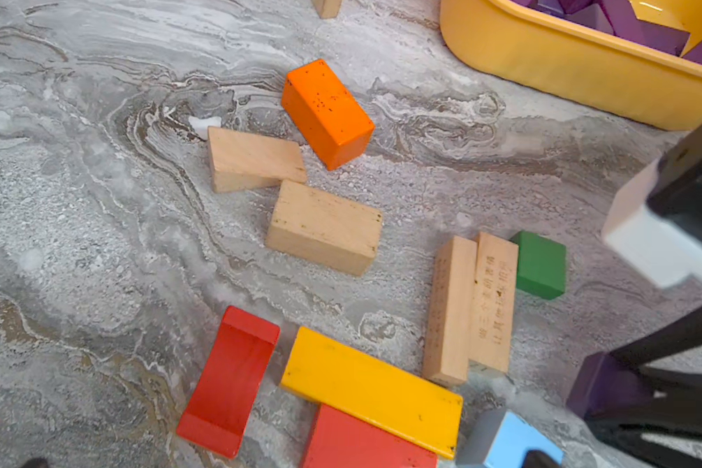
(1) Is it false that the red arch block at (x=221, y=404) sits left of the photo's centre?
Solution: no
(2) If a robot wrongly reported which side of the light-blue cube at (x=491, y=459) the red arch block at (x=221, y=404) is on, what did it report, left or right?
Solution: right
